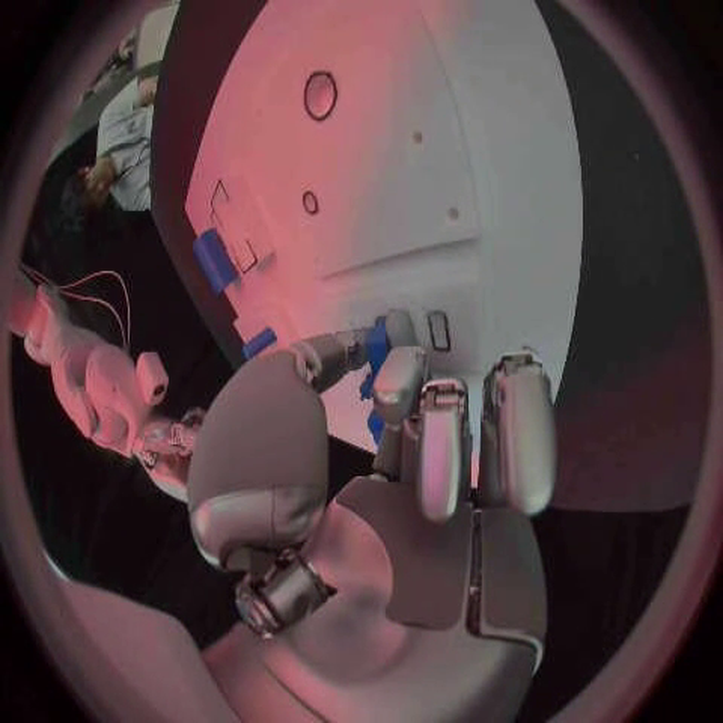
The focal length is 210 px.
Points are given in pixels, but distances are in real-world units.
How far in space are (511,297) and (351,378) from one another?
6.18 inches

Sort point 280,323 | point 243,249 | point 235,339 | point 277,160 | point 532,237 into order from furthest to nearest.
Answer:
point 235,339 > point 280,323 > point 243,249 > point 277,160 > point 532,237

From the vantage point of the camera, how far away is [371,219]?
0.315ft

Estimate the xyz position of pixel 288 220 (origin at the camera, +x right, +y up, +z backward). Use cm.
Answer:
(-5.2, 8.0, -12.6)

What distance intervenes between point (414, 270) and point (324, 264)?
0.060 meters

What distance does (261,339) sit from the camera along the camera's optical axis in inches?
7.88

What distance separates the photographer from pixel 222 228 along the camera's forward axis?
0.149m

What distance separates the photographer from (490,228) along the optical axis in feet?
0.244

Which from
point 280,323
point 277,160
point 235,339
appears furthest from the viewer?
point 235,339

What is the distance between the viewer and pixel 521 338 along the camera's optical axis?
0.304 feet

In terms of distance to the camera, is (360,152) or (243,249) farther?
(243,249)

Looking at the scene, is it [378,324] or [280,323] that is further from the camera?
[280,323]

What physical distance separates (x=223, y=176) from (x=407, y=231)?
14.4 centimetres

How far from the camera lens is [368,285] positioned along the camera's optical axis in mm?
126

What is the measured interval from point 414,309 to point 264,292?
157 mm

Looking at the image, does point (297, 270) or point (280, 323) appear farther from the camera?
point (280, 323)

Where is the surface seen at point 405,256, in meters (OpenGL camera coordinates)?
(0.023, 0.046, -0.104)

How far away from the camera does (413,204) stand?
0.082 metres

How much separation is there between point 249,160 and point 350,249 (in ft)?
0.332

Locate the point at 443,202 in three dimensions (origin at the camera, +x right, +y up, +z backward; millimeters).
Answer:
(35, 56, -76)

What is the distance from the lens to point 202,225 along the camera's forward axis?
18.2 cm

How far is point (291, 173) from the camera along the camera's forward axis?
10.1 cm
